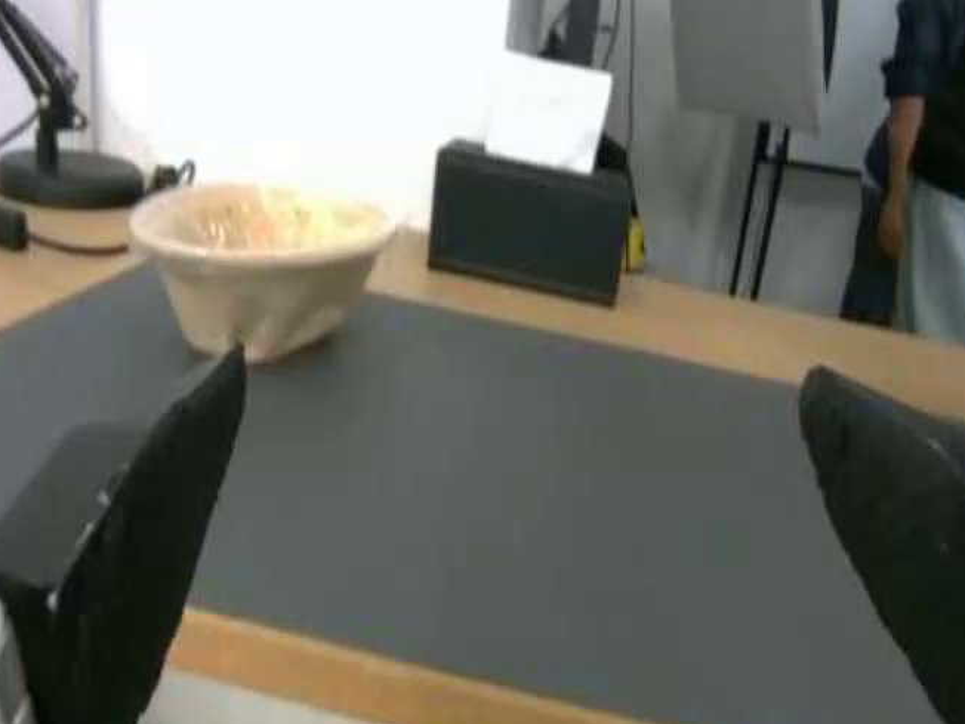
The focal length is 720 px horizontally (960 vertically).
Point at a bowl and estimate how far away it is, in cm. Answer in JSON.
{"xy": [261, 259], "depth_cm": 42.1}
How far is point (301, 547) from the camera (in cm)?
33.8
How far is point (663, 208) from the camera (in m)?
3.03
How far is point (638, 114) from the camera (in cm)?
295.4
